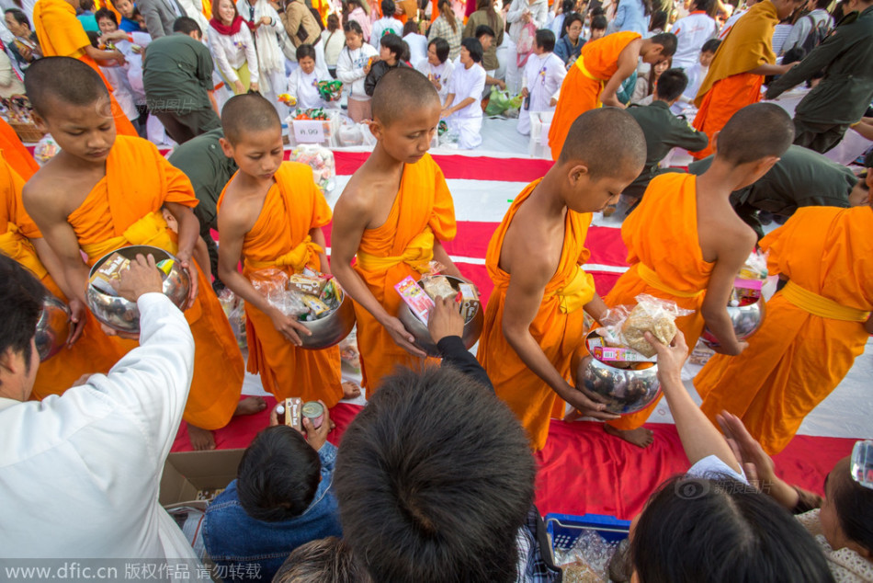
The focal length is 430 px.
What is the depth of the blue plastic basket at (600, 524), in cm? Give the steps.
Opposite edges: (547, 531), (628, 533)
Physical span: about 34.9 cm
Span in pixels = sqrt((628 - 547)^2 + (533 - 531)^2) = 81 px
Distance = focal length * physical span / span in pixels = 430 * 34.9 / 81 = 185.3 cm
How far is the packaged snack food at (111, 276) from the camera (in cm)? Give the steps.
Opposite edges: (117, 252), (103, 293)
Physical span: about 18.7 cm
Span in pixels = sqrt((117 - 103)^2 + (293 - 252)^2) = 43 px
Distance = focal length * physical span / span in pixels = 430 * 18.7 / 43 = 187.0 cm
